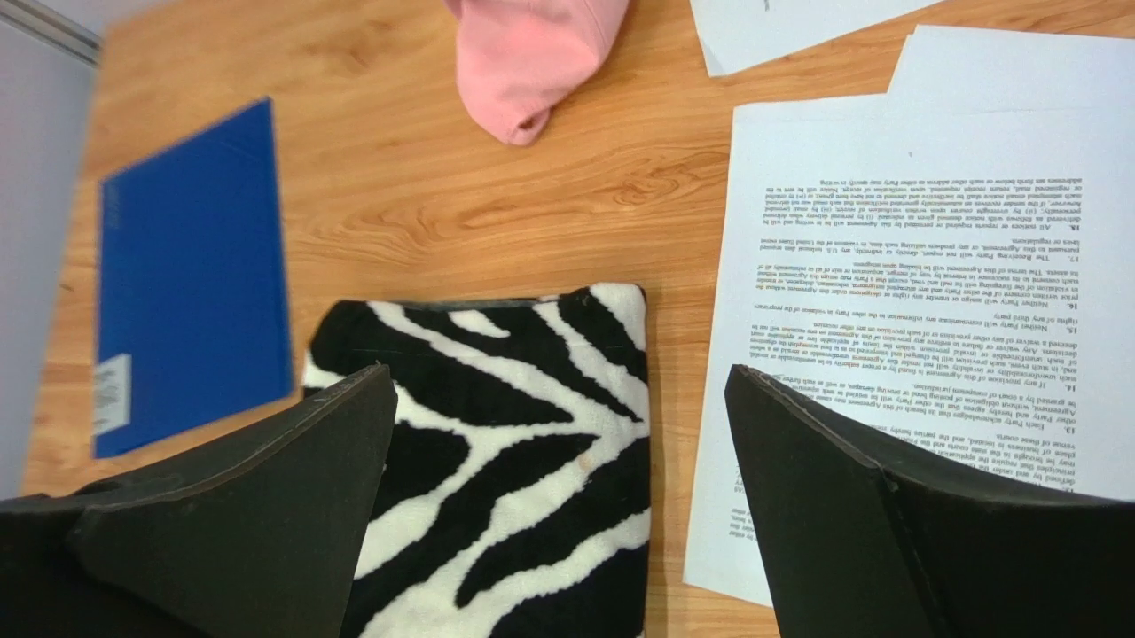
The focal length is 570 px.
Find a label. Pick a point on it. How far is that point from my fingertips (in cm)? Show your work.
Where the fingertips would meet: pixel (557, 383), depth ~ 14.9 cm
Label: pixel (112, 370), depth ~ 59.2 cm
Forward = object depth - fingertip depth = 59.2 - 14.9 = 44.3 cm
Right of the fingertips ~ -46.8 cm
Down from the fingertips ~ 3.9 cm
Total distance = sqrt(forward**2 + right**2 + down**2) = sqrt(44.3**2 + (-46.8)**2 + 3.9**2) = 64.6 cm
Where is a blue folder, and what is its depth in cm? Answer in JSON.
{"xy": [195, 339], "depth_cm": 55.2}
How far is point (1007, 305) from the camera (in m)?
0.305
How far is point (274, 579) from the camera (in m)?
0.090
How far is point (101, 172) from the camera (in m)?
0.672
